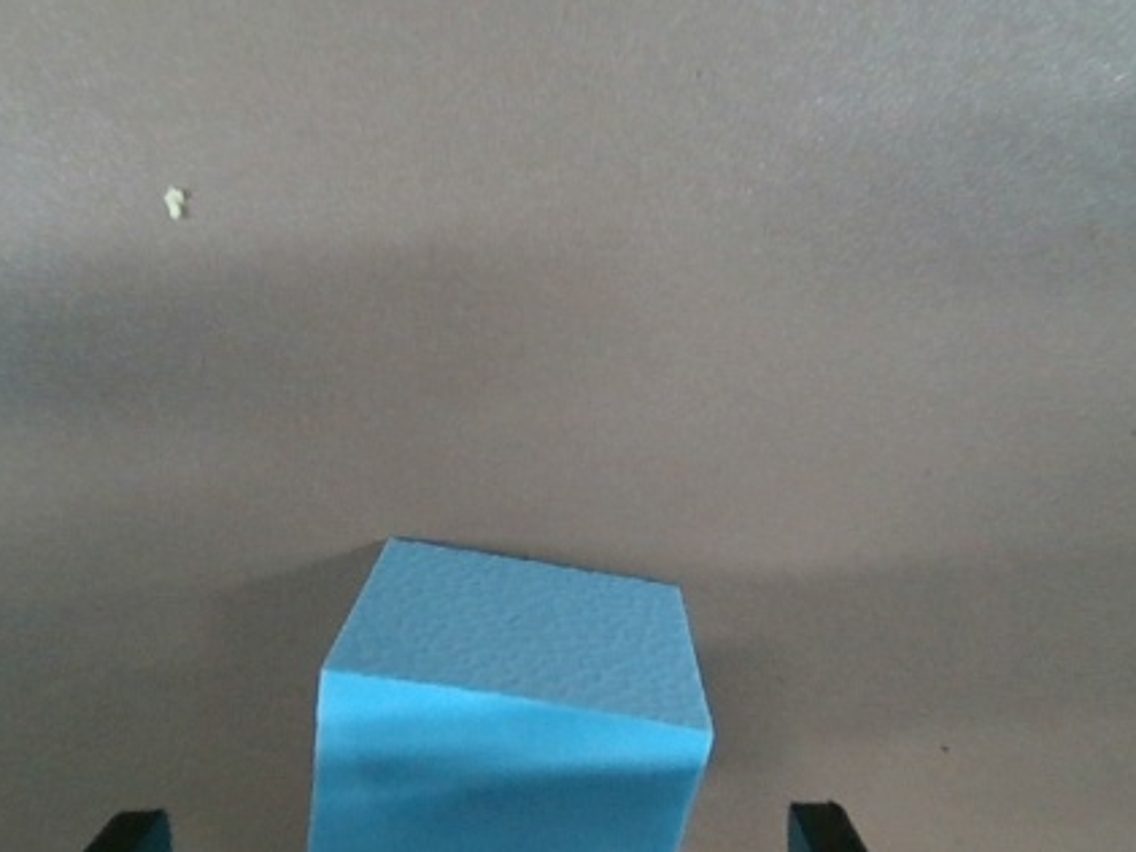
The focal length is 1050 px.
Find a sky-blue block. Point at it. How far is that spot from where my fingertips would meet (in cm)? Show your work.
Where the fingertips would meet: pixel (483, 826), depth ≈ 16.4 cm
Sky-blue block: pixel (511, 710), depth ≈ 15.2 cm
Ahead = object depth - fingertip depth = 15.2 - 16.4 = -1.2 cm
Right of the fingertips ≈ 0.5 cm
Down from the fingertips ≈ -2.1 cm
Total distance = √(ahead² + right² + down²) = √((-1.2)² + 0.5² + (-2.1)²) = 2.5 cm
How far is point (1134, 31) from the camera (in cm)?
18.6
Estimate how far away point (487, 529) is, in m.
0.212
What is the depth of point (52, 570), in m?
0.217
